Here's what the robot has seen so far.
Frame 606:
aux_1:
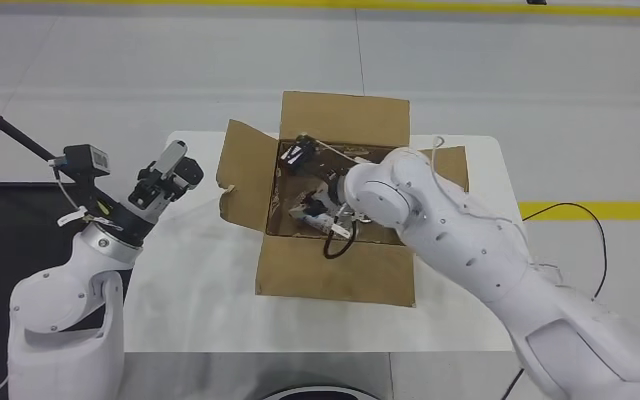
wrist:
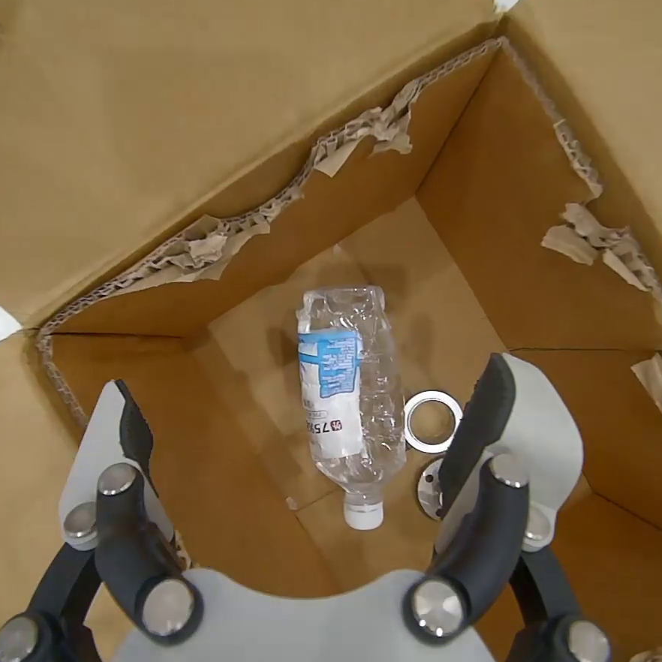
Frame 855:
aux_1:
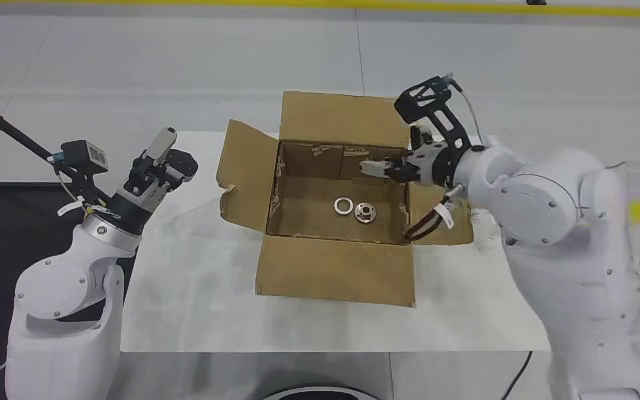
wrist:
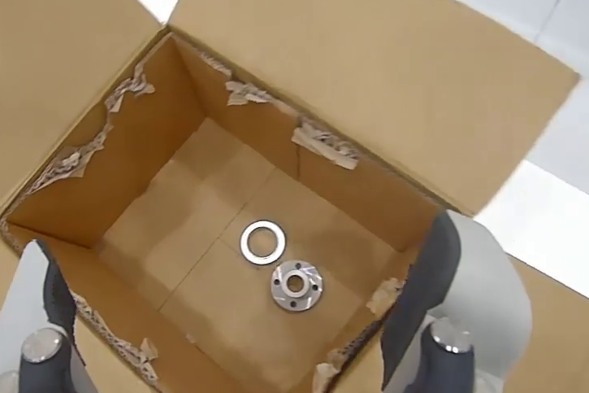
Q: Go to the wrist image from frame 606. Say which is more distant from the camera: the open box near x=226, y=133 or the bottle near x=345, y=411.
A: the bottle
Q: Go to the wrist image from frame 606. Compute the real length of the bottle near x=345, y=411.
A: 176 mm
